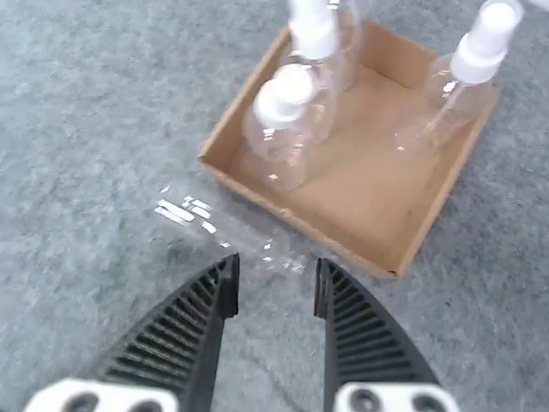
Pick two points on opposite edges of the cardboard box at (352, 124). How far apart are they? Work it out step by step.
Real size ≈ 18.1 cm
Endpoints: (294, 226), (402, 38)
Apparent size = √((402 − 294)² + (226 − 38)²) = 217 px
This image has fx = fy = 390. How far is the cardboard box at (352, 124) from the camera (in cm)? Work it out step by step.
Distance from the camera = focal length × real size / apparent size = 390 × 18.1 / 217 = 32.5 cm
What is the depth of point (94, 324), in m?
0.302
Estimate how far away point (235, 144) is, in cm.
33.1
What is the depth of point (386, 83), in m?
0.362
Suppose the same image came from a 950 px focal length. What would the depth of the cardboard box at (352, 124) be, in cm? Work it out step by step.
Distance from the camera = focal length × real size / apparent size = 950 × 18.1 / 217 = 79.2 cm
